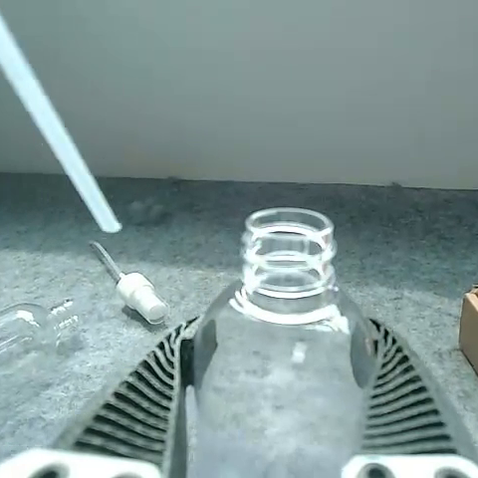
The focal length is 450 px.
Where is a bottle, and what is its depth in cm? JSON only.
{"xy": [282, 363], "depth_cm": 10.1}
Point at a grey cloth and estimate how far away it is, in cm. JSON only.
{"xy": [415, 246], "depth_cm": 37.6}
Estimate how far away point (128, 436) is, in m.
0.084
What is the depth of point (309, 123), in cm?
45.9
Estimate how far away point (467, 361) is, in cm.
27.1
